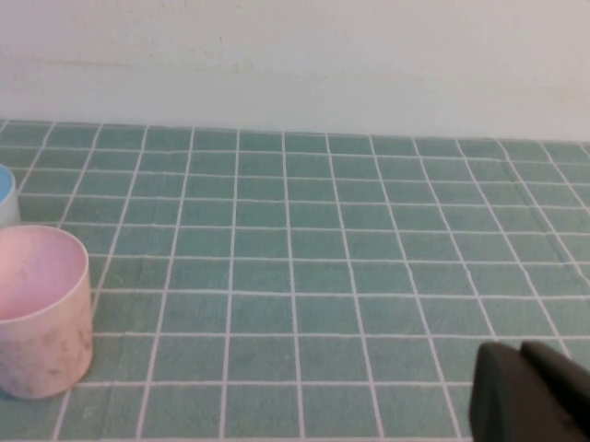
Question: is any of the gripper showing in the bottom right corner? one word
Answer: Yes

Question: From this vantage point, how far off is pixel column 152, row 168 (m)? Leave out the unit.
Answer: 0.495

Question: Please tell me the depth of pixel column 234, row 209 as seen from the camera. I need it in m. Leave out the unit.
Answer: 0.461

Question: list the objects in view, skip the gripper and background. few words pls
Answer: pink cup, light blue cup

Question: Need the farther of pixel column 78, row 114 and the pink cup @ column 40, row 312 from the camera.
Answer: pixel column 78, row 114

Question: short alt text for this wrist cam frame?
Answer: Two cups at left of a green grid surface

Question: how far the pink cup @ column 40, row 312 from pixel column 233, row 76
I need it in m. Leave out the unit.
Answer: 0.326

